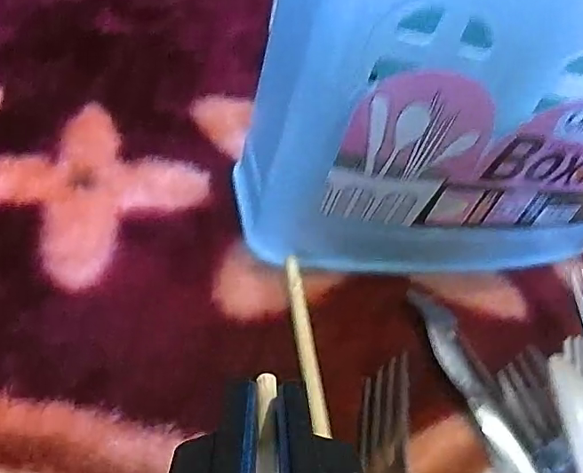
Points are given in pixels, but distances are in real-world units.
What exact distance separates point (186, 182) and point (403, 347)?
0.367ft

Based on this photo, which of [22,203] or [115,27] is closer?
[22,203]

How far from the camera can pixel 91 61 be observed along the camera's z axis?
271 mm

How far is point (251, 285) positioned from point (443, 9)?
0.387 feet

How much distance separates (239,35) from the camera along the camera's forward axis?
32.1 cm

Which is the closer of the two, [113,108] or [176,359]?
[176,359]

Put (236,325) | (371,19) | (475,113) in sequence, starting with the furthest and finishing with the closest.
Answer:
(236,325), (475,113), (371,19)

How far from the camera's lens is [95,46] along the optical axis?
0.280 meters

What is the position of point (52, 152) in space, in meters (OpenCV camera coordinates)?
(-0.104, -0.037, 0.222)

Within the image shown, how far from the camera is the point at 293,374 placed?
178 mm

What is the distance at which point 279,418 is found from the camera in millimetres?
107

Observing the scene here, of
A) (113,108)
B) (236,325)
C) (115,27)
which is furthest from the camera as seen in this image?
(115,27)

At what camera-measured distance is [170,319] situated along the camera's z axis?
7.18 inches

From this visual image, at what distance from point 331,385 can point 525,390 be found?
0.077 metres

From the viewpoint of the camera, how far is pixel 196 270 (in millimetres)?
201

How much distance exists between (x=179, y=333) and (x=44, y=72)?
168 mm

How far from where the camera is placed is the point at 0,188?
0.202 meters

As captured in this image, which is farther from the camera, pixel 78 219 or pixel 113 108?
pixel 113 108

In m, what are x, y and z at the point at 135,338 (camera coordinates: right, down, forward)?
(-0.051, 0.033, 0.173)

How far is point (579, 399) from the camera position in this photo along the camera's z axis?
0.556 feet

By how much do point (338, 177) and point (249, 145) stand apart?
0.184 feet

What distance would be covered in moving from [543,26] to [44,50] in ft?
0.817

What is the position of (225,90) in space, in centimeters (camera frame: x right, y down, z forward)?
(-3.4, -7.6, 27.9)
